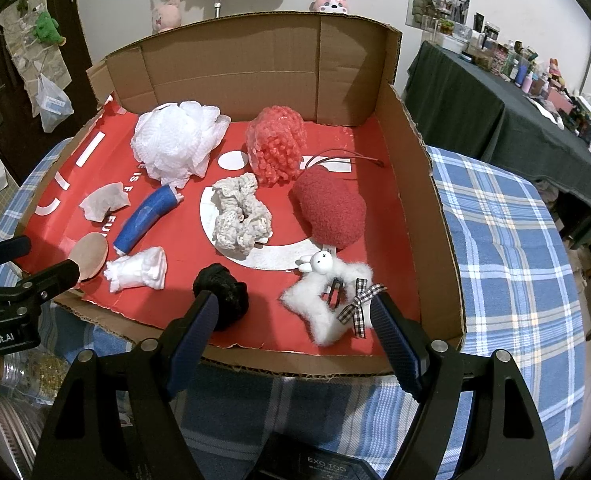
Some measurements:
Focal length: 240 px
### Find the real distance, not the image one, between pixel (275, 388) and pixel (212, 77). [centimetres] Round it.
31 cm.

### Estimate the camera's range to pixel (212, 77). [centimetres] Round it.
23 cm.

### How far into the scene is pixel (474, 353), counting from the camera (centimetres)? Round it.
13 cm.

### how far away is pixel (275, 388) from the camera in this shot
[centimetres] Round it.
13 cm.

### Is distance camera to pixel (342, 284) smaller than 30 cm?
Yes.

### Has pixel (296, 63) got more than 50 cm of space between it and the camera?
No.

